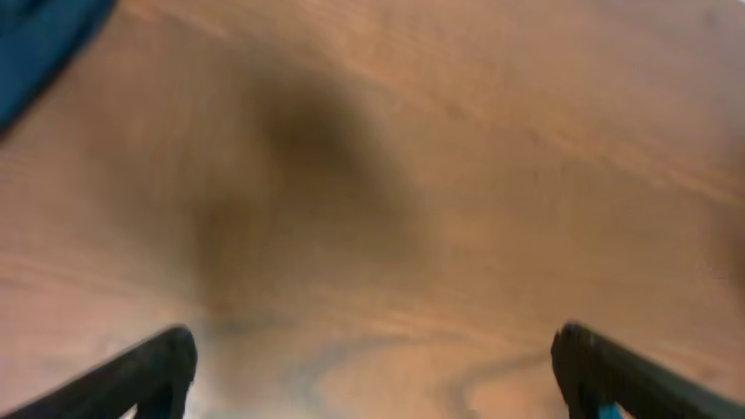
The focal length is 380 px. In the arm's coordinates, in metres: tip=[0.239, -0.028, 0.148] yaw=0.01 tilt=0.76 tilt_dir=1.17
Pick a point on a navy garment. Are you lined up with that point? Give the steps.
Navy garment: at (48, 27)
Spot straight below the gripper: (283, 315)
Gap right in the picture ≈ -0.145 m
Gap up in the picture ≈ 0.161 m
Picture right, in the arm's axes = (cos(yaw), sin(yaw)) = (cos(0.01), sin(0.01)) = (1.000, 0.010)
Picture up, in the arm's axes = (-sin(yaw), cos(yaw)) = (-0.010, 1.000)
Move = gap right × picture right + gap up × picture up = -0.145 × (1.000, 0.010) + 0.161 × (-0.010, 1.000) = (-0.147, 0.160) m
New position = tip + move = (0.239, -0.028) + (-0.147, 0.160) = (0.092, 0.132) m
Length of the move = √((-0.147)² + 0.160²) = 0.217 m
Lined up (within 0.02 m)? 0.217 ≥ 0.02, so no
